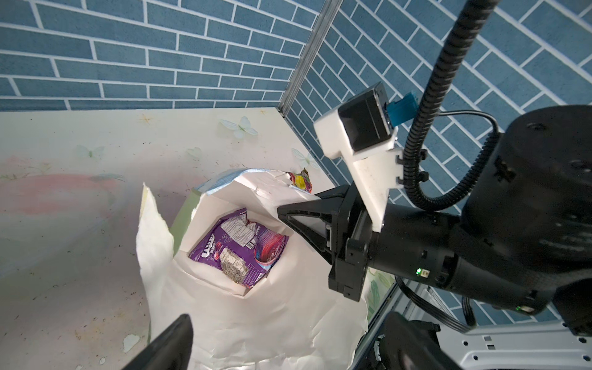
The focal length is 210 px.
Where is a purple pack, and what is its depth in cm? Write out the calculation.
Position in the image: (239, 247)
Edge pixels: (211, 228), (270, 268)
Span in pixels = sqrt((270 - 211)**2 + (268 - 228)**2) = 71 px
Actual span ~ 12.1 cm
Depth = focal length * actual span / span in pixels = 210 * 12.1 / 71 = 35.8 cm
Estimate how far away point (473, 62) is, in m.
0.464
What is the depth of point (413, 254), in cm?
16.9
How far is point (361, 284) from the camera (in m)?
0.179
